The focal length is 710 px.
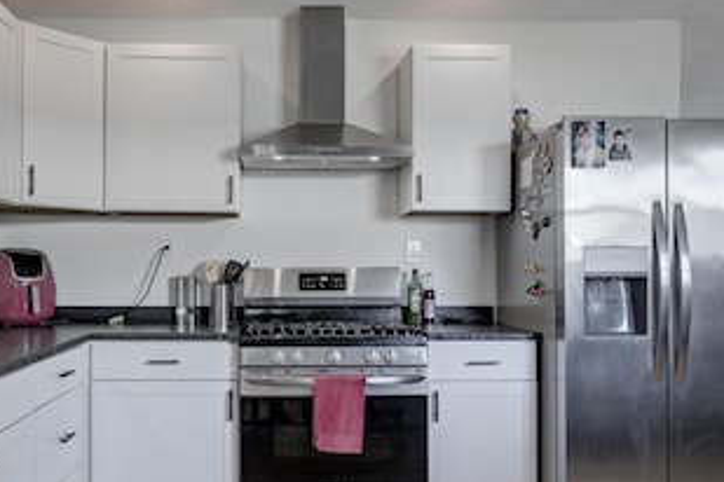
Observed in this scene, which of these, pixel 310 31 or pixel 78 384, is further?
pixel 310 31

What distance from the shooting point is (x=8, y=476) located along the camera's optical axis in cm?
190

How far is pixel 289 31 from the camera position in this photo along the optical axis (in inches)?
143

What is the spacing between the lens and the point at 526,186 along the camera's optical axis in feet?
10.7

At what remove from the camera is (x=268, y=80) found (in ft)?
11.8

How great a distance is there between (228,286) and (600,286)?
161cm

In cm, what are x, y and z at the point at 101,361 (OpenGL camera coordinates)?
(-108, -50, -283)

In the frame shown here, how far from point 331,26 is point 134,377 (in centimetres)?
190

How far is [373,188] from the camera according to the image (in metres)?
3.67

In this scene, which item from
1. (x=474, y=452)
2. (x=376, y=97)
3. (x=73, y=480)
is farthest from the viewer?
(x=376, y=97)

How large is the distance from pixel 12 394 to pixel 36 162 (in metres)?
1.38

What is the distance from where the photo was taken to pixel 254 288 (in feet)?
11.3

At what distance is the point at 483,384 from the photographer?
3.05 meters

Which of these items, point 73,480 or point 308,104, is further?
point 308,104

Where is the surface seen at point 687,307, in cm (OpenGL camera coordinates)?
(124, -26, -292)

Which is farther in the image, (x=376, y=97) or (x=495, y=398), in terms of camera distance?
(x=376, y=97)

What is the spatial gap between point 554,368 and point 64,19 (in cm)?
284

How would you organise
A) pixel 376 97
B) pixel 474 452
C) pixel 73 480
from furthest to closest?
pixel 376 97 → pixel 474 452 → pixel 73 480

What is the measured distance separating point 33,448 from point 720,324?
259cm

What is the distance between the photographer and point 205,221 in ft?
11.7

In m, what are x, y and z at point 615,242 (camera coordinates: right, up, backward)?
(0.97, -0.01, -2.92)

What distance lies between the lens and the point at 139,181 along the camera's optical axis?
324cm

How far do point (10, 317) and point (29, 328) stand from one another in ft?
0.33
